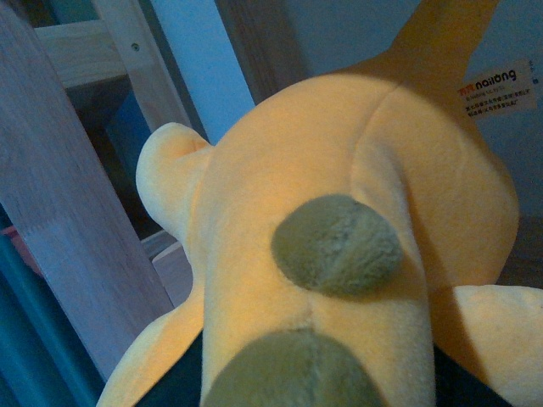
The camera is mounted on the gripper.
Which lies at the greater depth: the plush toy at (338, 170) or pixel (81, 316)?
pixel (81, 316)

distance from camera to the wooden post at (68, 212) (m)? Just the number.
0.244

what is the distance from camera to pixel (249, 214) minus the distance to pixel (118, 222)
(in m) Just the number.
-0.192

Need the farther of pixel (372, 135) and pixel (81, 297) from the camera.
pixel (81, 297)

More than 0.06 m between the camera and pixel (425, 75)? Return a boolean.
True

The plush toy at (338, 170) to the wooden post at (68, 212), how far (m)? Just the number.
0.236

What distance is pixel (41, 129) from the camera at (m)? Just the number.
0.236

